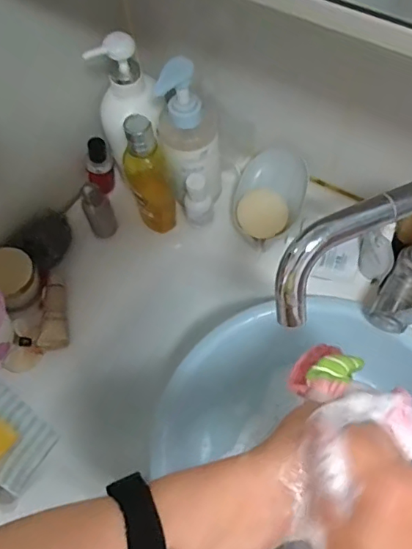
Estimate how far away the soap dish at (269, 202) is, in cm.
59.7
